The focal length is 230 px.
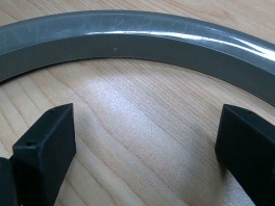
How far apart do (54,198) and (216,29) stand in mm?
105

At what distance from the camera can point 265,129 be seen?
7.2 centimetres

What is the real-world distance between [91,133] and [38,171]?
4.8 cm

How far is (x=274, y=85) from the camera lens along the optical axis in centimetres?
11.4

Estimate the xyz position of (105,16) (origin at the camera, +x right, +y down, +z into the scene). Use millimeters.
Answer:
(-17, -46, 120)

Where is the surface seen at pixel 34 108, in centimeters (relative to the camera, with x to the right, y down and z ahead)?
(-5.3, 0.3, 11.4)

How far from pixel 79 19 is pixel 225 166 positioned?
3.95 inches

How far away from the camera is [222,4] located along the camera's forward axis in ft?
0.534

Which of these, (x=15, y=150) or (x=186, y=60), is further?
(x=186, y=60)

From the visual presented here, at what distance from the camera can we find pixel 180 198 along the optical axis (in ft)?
0.314

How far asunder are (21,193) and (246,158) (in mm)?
71

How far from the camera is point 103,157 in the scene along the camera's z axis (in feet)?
0.337

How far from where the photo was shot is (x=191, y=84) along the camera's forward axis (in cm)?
12.6

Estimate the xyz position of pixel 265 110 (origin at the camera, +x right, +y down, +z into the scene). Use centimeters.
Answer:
(6.5, 0.4, 12.0)

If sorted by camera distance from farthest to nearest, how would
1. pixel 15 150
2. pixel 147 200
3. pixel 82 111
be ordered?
pixel 82 111 → pixel 147 200 → pixel 15 150

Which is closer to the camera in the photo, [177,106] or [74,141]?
[74,141]

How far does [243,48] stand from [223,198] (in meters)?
0.071

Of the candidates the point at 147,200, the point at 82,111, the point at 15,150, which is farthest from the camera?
the point at 82,111

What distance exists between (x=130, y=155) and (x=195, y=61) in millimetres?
62

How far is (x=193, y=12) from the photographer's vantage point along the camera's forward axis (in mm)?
158

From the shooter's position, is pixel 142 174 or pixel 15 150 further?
pixel 142 174

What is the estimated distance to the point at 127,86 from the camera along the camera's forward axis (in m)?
0.124

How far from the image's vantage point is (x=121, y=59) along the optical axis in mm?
133
